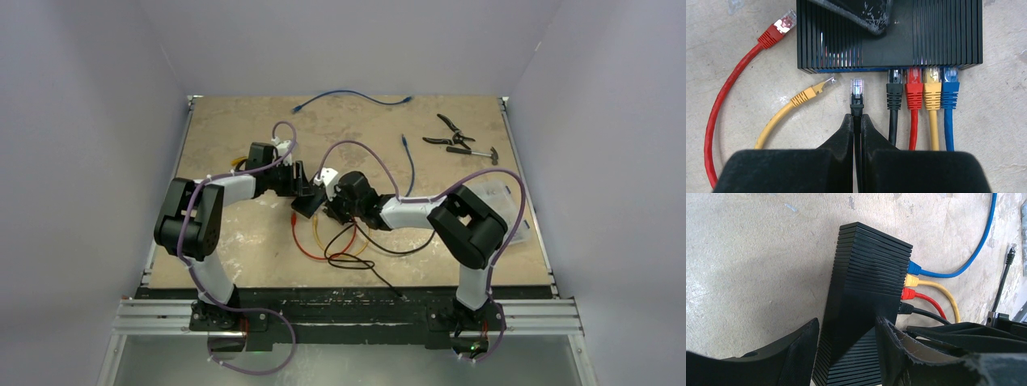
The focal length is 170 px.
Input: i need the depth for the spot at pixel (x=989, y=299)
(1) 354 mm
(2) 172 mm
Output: 1
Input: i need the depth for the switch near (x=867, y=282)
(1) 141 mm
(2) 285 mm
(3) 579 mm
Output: 1
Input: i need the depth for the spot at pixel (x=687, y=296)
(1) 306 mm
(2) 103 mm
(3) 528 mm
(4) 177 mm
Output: 2
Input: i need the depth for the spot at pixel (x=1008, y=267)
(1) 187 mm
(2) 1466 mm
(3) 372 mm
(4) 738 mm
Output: 3
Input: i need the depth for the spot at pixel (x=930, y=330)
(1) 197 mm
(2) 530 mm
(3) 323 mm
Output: 1
